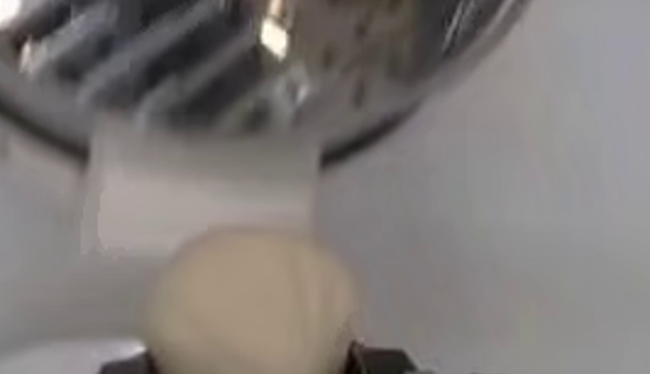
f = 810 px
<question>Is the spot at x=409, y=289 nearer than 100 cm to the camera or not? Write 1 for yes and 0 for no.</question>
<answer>1</answer>
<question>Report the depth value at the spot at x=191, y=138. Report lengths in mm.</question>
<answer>About 287 mm.</answer>
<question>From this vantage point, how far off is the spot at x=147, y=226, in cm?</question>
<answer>29.0 cm, roughly.</answer>
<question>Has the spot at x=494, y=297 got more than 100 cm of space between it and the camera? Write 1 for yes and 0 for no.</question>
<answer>0</answer>
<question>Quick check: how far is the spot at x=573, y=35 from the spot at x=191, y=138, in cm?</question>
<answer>Estimated: 41.4 cm.</answer>
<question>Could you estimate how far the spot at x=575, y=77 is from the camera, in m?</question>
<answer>The depth is 0.612 m.</answer>
